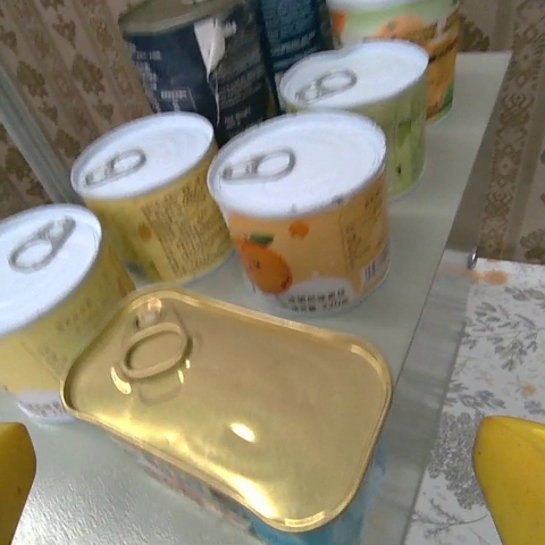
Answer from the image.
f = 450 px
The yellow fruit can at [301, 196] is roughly 6.6 cm across.
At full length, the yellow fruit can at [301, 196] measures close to 9.2 cm.
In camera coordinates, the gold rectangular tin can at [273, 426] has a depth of 11.8 cm.
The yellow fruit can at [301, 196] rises 6.1 cm from the shelf.
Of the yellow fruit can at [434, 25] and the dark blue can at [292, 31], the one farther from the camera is the dark blue can.
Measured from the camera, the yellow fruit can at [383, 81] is 21.5 cm away.
